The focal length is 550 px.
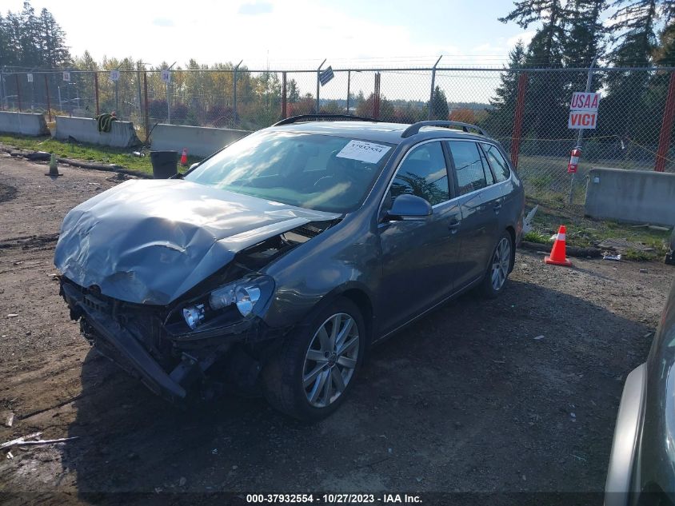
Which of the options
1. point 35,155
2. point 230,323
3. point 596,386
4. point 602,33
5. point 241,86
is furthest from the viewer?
point 602,33

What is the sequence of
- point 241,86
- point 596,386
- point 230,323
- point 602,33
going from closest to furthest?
1. point 230,323
2. point 596,386
3. point 241,86
4. point 602,33

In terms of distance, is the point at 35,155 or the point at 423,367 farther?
the point at 35,155

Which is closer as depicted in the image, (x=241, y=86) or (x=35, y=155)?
(x=35, y=155)

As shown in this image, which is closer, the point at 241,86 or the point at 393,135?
the point at 393,135

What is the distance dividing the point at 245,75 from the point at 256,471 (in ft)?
55.9

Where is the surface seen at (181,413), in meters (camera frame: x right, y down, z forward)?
(-1.01, 1.03, 3.53)

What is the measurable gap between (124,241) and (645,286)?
630 cm

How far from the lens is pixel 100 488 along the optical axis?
286 cm

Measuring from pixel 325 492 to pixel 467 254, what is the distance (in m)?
2.81

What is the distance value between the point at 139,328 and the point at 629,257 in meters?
7.38

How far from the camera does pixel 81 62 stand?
5211 centimetres

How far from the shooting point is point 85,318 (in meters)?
3.32

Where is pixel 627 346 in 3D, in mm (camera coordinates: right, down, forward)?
(2679, 865, 5072)

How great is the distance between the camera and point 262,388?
328 cm

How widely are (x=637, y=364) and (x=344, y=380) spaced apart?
8.96ft

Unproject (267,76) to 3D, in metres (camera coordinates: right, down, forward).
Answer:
(-2.24, -5.66, 17.60)

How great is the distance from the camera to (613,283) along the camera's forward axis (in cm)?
695

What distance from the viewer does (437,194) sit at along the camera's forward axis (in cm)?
465

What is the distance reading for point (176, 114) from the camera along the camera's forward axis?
2296 centimetres

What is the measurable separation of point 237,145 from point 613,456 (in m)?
3.93

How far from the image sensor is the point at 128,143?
17.3 meters

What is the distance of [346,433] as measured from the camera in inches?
137
